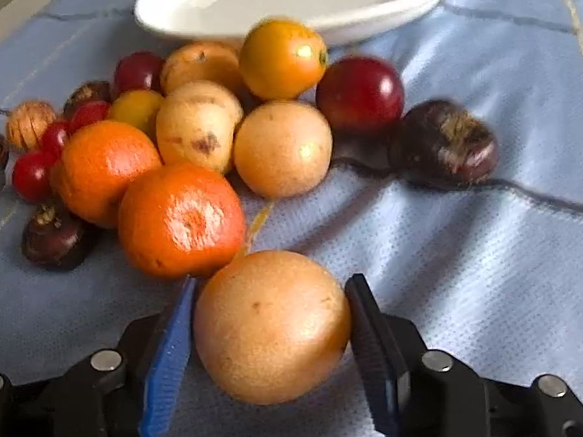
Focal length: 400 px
To put a marker next to the dark brown fruit at (440, 147) on the side nearest the round orange fruit at (179, 220), should it go on the left or right of the dark brown fruit at (440, 147) in the photo?
left
Would you need to add to the dark brown fruit at (440, 147)'s x-coordinate to reach the centre's x?
no
When the smaller orange fruit at (281, 56) is pulled away from the round orange fruit at (179, 220), which side of the smaller orange fruit at (281, 56) goes last, left or right?
left
